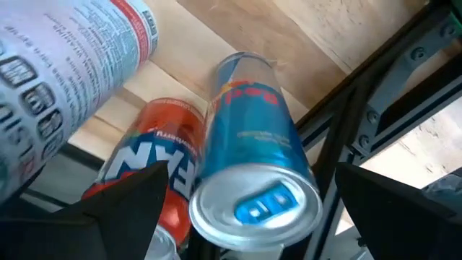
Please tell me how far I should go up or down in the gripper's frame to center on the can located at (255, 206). Down 0.006 meters.
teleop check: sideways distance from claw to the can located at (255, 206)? Left 0.002 meters.
